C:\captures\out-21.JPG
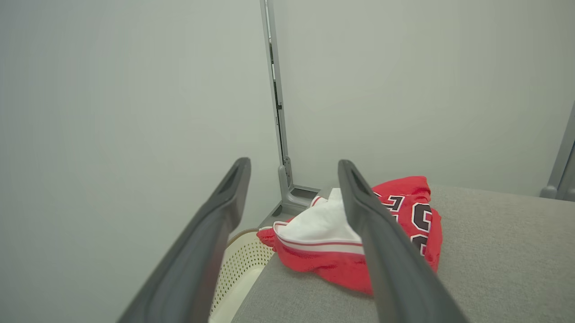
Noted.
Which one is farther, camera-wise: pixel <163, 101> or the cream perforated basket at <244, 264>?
the cream perforated basket at <244, 264>
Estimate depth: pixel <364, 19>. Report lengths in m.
roughly 0.737 m
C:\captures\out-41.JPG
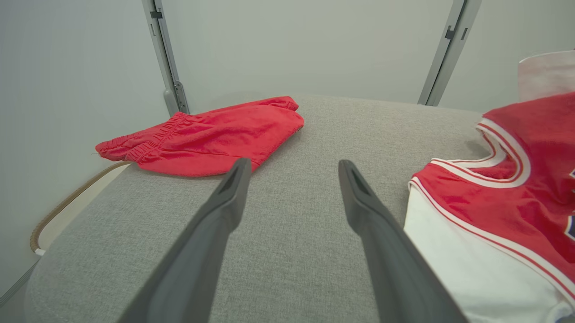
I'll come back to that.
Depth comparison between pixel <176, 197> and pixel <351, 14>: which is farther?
pixel <351, 14>
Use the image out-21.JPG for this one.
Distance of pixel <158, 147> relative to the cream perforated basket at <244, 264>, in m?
roughly 0.433 m
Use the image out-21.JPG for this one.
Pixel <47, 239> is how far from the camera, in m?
roughly 0.334 m
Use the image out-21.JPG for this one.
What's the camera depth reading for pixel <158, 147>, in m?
roughly 0.492 m
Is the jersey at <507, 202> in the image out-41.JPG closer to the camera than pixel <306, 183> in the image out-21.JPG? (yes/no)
yes
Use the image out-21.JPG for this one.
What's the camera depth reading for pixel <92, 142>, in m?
roughly 0.383 m
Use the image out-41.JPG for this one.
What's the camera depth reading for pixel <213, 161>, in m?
roughly 0.267 m
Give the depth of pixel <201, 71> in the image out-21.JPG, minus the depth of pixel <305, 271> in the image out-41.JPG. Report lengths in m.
0.388 m
